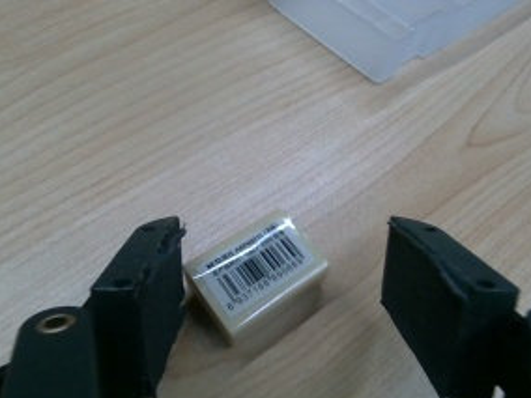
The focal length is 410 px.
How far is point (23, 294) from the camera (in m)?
0.111
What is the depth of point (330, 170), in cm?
13.8
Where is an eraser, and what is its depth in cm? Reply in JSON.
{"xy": [255, 275], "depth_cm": 10.3}
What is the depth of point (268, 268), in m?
0.104
